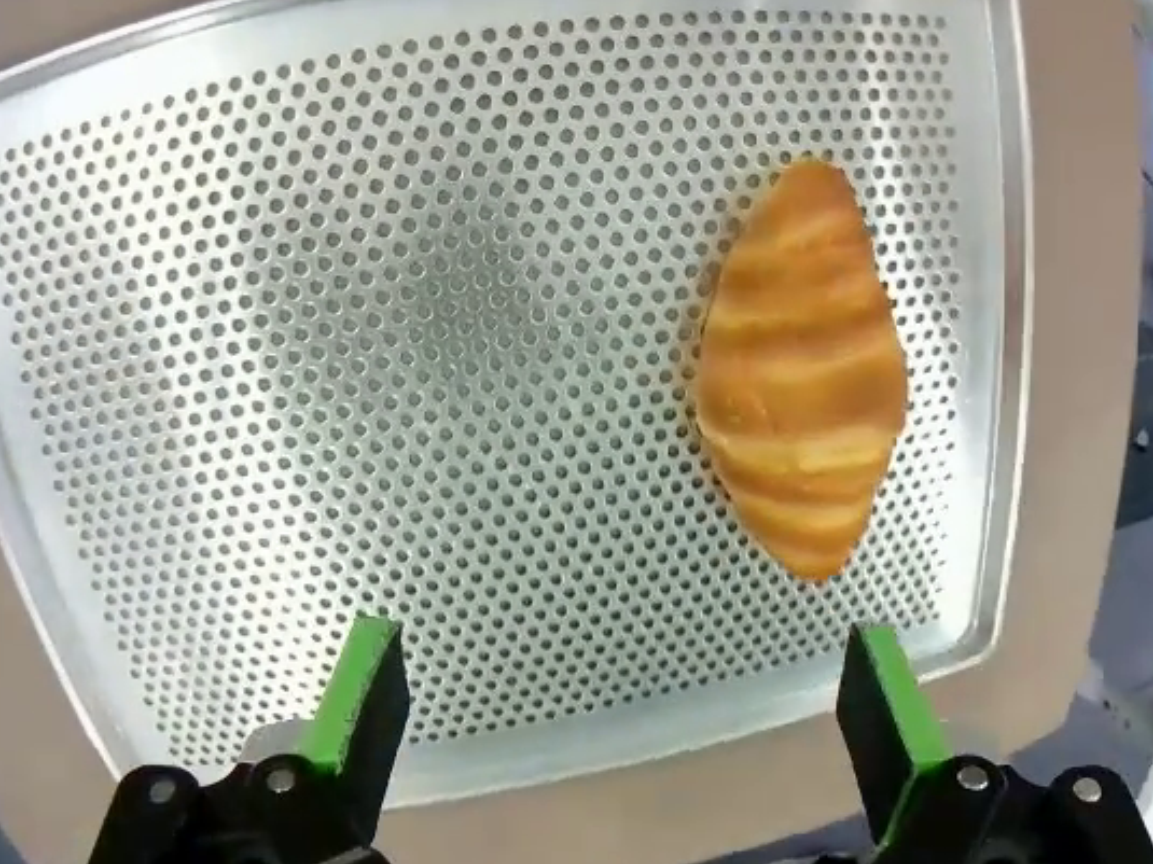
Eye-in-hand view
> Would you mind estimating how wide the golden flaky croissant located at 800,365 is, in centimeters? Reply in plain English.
The span of the golden flaky croissant located at 800,365 from edge to edge is 6.5 centimeters.
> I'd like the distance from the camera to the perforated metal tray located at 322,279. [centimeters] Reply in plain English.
The distance between the lens and the perforated metal tray located at 322,279 is 23.2 centimeters.
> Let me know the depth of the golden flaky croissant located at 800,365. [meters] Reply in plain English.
The estimated depth of the golden flaky croissant located at 800,365 from the camera is 0.229 meters.
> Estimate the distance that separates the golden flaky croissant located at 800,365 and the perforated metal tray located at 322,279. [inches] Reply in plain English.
A straight line from the golden flaky croissant located at 800,365 to the perforated metal tray located at 322,279 would be 5.9 inches long.
